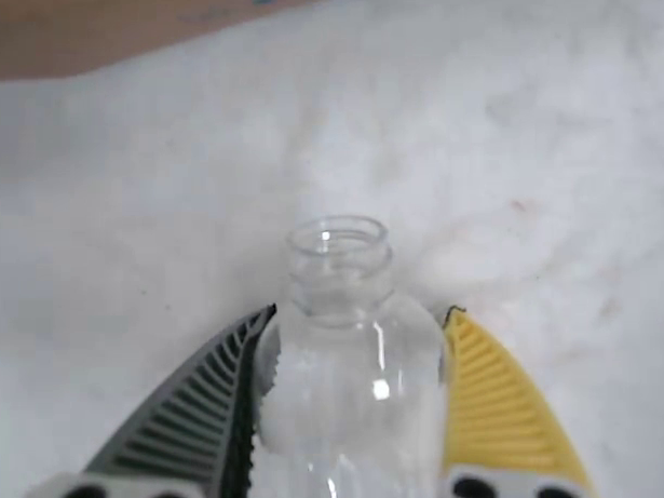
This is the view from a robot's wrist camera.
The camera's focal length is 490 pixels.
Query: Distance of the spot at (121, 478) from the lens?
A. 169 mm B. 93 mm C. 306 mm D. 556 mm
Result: B. 93 mm
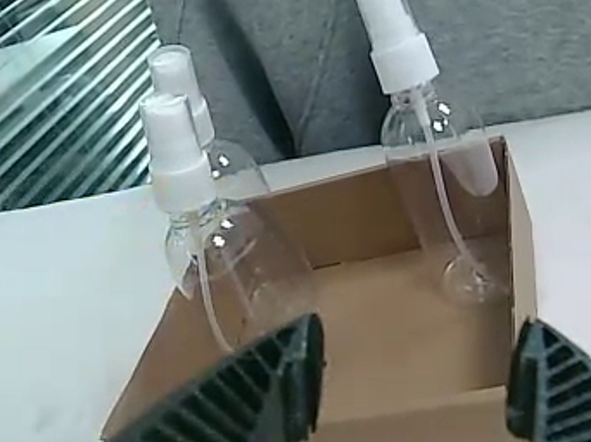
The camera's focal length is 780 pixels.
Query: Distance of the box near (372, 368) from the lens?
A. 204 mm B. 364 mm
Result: B. 364 mm
